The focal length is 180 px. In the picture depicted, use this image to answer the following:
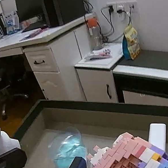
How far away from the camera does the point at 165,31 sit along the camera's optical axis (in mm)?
1130

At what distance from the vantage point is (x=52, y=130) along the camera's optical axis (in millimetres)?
338

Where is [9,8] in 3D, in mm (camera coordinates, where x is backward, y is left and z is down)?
(-2054, 1041, -1034)

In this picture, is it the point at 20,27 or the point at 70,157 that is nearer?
the point at 70,157

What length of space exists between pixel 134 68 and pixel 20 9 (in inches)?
53.13

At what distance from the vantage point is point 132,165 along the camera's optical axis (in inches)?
3.57

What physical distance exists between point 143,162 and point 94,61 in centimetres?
119.2

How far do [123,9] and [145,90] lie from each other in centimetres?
64.5

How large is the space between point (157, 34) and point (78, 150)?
3.842 feet

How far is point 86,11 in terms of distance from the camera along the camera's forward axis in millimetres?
1409

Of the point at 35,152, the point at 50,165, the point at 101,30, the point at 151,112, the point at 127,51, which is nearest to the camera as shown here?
the point at 151,112

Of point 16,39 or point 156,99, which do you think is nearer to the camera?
point 156,99

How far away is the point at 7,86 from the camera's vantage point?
1.82 metres

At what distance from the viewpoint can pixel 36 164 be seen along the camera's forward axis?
277mm

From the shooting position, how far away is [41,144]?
1.036ft

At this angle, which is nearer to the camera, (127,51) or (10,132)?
(127,51)

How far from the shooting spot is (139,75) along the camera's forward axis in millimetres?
1017

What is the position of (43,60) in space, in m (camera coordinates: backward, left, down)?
(-1.205, 0.286, -0.170)

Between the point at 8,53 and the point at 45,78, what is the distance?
0.47 m

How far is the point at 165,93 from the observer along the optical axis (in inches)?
38.20

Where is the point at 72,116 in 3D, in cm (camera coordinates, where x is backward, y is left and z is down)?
(-32.0, 2.2, 5.8)

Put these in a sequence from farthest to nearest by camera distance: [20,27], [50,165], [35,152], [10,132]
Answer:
1. [20,27]
2. [10,132]
3. [35,152]
4. [50,165]

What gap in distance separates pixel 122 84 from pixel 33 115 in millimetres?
915
